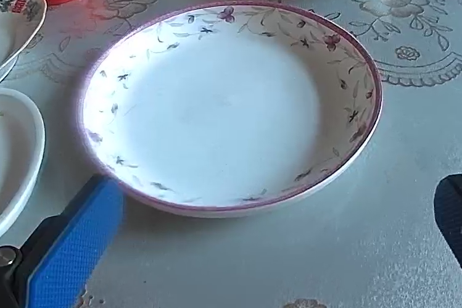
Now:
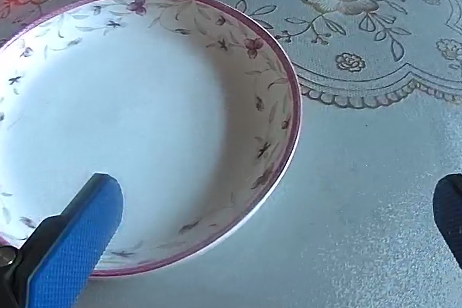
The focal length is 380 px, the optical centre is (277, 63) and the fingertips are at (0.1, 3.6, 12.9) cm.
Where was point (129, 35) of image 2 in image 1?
[222, 39]
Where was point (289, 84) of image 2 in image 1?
[368, 66]
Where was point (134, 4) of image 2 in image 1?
[223, 13]
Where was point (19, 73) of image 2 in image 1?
[126, 71]
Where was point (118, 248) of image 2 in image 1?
[247, 195]
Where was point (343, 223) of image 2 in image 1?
[420, 167]
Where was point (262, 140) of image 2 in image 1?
[351, 110]
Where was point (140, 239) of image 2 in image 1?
[263, 187]
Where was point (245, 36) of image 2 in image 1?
[324, 34]
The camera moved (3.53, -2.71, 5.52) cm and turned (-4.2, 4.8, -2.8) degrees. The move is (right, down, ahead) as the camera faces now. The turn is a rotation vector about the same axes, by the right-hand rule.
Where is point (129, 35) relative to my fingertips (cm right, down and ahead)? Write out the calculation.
Same point in image 1: (222, 39)
Lens distortion: too large to triangulate
Estimated depth ≈ 26.3 cm
Right of the camera ≈ -10.8 cm
Down from the camera ≈ -2.1 cm
From the fingertips = (right, down, depth) − fingertips = (-10.8, -2.1, 26.3) − (0.1, 3.6, 12.9) = (-10.9, -5.7, 13.4) cm
Between the fingers? no
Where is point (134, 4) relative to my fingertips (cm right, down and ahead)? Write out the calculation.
Same point in image 1: (223, 13)
Lens distortion: too large to triangulate
Estimated depth ≈ 27.0 cm
Right of the camera ≈ -10.8 cm
Down from the camera ≈ -4.5 cm
From the fingertips = (right, down, depth) − fingertips = (-10.8, -4.5, 27.0) − (0.1, 3.6, 12.9) = (-10.9, -8.1, 14.1) cm
Between the fingers? no
